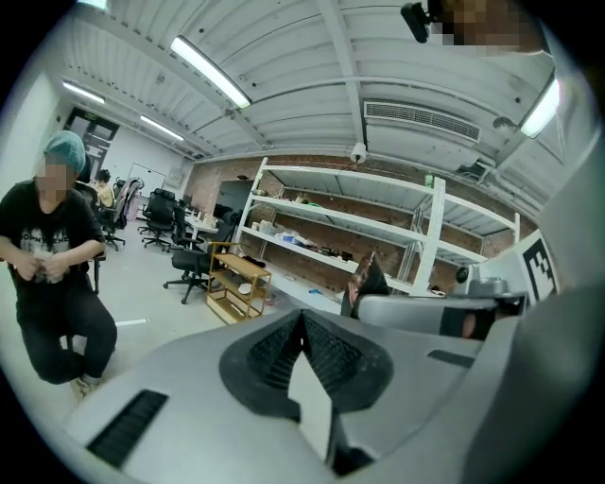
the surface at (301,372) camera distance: 105.0 centimeters
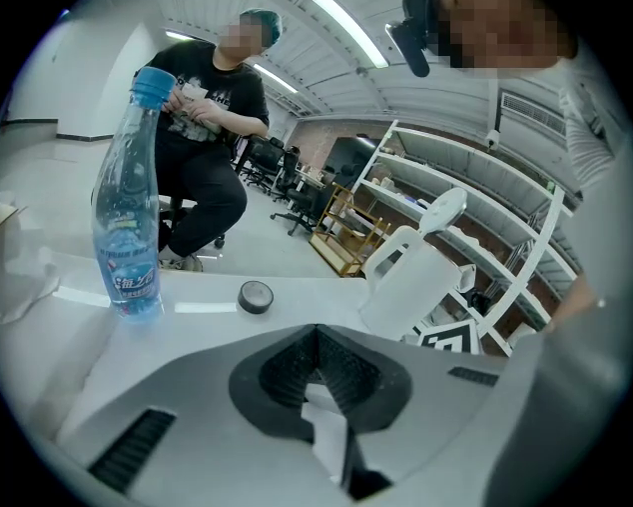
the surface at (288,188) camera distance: 276.9 centimeters
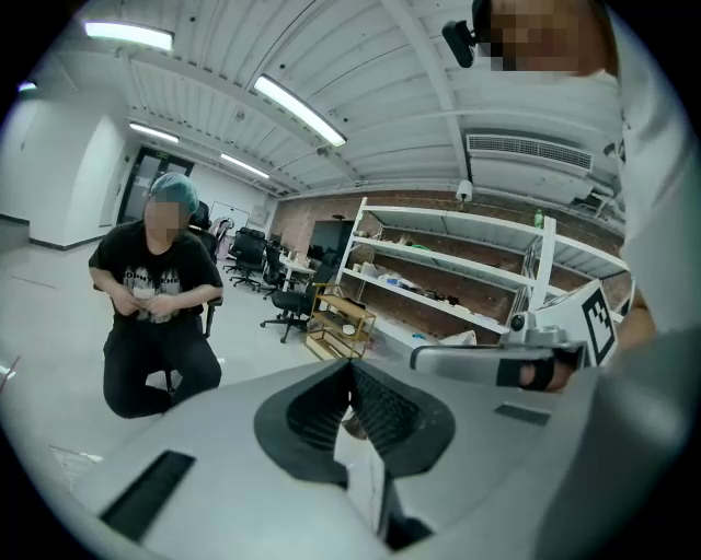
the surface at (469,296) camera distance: 167.0 centimeters
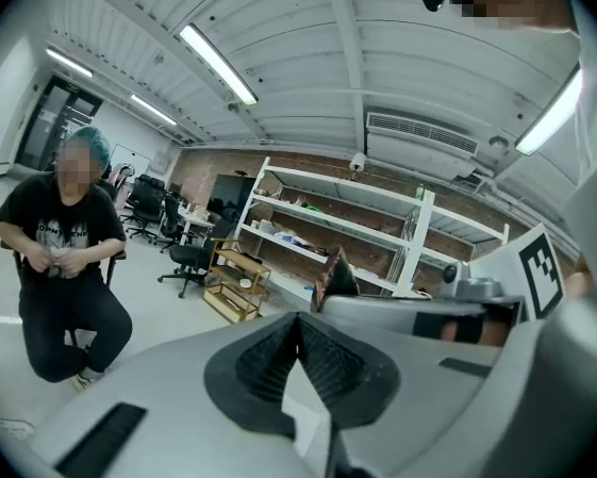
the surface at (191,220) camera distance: 246.9 centimeters
